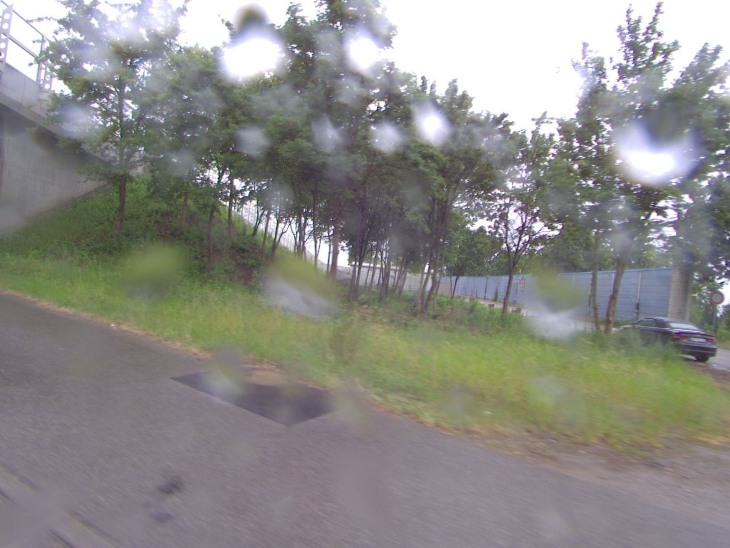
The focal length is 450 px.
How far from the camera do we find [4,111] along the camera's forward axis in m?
19.6

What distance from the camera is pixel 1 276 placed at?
12.4 meters

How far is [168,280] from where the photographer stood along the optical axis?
1519 centimetres

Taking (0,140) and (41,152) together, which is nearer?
(0,140)

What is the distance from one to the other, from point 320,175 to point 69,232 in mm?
16094

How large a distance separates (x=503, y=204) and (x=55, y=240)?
816 inches

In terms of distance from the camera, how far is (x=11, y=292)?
35.0 feet

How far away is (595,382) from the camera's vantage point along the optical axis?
641 centimetres

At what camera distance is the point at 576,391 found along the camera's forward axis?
6.27 metres

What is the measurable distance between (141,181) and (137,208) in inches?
191

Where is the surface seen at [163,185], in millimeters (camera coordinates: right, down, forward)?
(-7907, -3346, 17931)

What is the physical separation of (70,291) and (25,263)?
16.2 ft

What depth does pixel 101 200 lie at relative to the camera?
79.2ft

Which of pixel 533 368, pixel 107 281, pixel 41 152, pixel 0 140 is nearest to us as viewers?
pixel 533 368

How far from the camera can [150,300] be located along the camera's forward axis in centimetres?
1140

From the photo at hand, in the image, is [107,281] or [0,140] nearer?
[107,281]

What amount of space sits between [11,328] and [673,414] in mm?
9862

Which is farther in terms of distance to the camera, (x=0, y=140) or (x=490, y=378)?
(x=0, y=140)

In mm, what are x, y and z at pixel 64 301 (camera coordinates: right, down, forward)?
(-6299, 560, 9523)

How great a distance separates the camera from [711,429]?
6131 mm

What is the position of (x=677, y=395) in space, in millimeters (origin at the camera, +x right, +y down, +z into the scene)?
(4880, 1822, 6916)

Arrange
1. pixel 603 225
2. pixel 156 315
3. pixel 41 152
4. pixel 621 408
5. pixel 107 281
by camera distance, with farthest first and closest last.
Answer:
pixel 41 152 > pixel 107 281 > pixel 603 225 > pixel 156 315 > pixel 621 408

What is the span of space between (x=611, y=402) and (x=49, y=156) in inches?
1029
